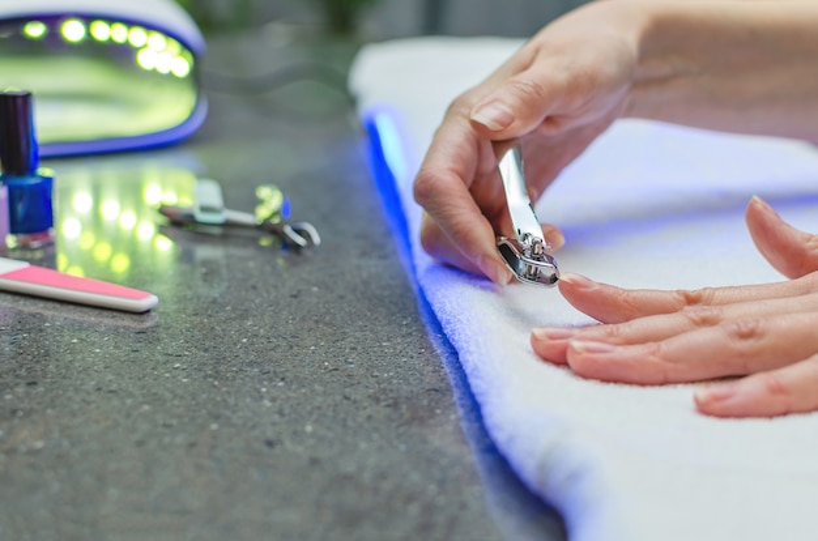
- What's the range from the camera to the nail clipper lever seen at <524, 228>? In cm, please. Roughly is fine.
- Around 59cm
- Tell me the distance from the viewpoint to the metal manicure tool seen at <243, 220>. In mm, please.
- Around 729mm
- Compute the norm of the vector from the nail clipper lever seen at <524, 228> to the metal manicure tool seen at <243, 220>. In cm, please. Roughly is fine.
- Around 19cm
